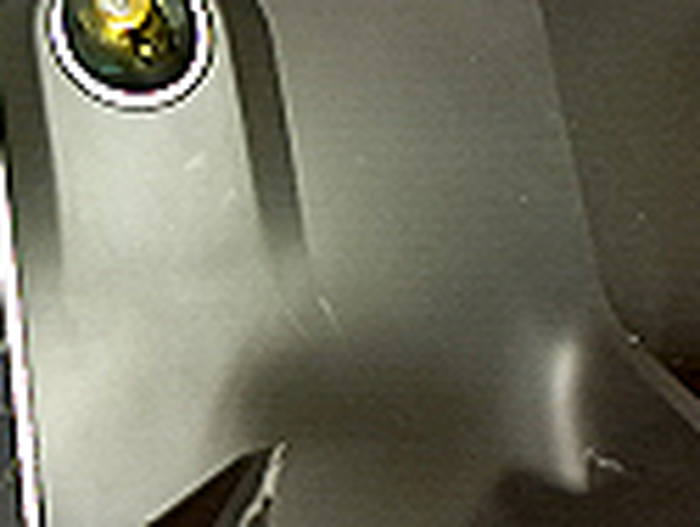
<question>For this image, determine the depth of pixel (394, 159). Tell me briefly.</question>
<answer>It's about 20.8 cm away.</answer>
<question>How far away does pixel (299, 165) sit from the point where this was shot? Tell me briefly.</question>
<answer>Its depth is about 19.9 cm.</answer>
<question>Need the farther of pixel (47, 423) and pixel (562, 316) from the camera. Tell me briefly.</question>
<answer>Pixel (562, 316) sits farther back.</answer>
<question>Estimate how far from the lens pixel (350, 389) is. Tell me briefly.</question>
<answer>Looks like 18.8 cm.</answer>
<question>Tell me how far into the scene pixel (618, 92) sits, measured from the camera. Tell me briefly.</question>
<answer>Roughly 28.1 cm.</answer>
